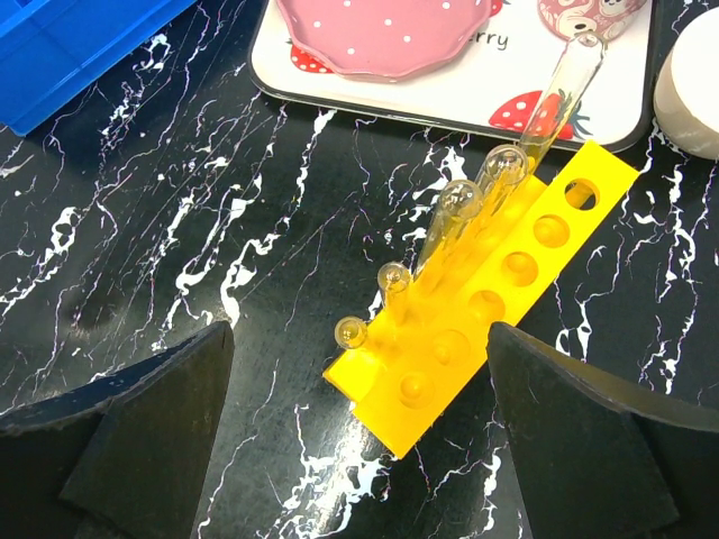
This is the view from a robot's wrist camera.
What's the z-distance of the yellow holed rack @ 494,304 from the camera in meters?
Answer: About 0.263 metres
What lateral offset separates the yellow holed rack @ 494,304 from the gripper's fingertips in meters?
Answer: Right by 0.080 metres
